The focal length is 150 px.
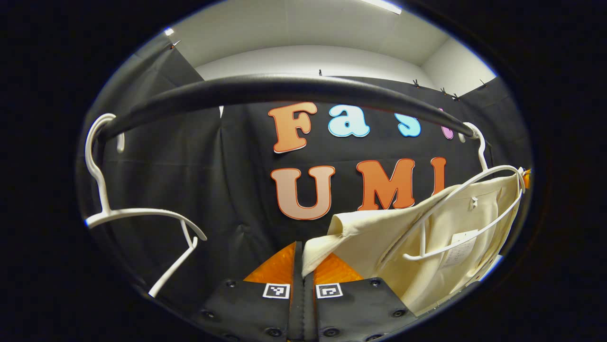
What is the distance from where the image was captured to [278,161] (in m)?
0.78

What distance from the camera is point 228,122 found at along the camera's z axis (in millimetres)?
823

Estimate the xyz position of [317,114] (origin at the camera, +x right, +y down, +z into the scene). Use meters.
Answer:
(0.085, -0.365, 0.778)

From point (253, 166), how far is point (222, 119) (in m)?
0.42

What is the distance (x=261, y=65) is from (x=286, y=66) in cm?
24.5

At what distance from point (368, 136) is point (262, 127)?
58.1cm

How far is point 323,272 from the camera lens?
3.31 inches

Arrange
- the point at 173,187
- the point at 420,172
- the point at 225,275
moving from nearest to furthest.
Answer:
the point at 173,187 → the point at 225,275 → the point at 420,172

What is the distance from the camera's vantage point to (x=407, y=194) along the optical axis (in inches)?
26.04

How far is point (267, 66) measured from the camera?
933 mm

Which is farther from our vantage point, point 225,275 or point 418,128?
point 418,128

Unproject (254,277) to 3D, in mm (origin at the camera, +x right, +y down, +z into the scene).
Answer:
(-32, 79, 74)

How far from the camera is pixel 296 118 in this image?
79.4 centimetres

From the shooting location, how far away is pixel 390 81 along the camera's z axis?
74.2cm

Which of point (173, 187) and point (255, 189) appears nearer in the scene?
point (173, 187)

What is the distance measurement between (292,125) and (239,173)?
419mm

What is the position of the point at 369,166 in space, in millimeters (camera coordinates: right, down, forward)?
(333, -35, 706)

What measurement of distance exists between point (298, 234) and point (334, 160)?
477mm

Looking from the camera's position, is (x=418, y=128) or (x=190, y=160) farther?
(x=418, y=128)

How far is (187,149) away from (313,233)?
2.529 feet

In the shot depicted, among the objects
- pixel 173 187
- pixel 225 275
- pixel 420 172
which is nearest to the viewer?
pixel 173 187

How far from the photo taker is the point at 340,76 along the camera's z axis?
84.3 cm

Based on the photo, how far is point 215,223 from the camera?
1.947 feet
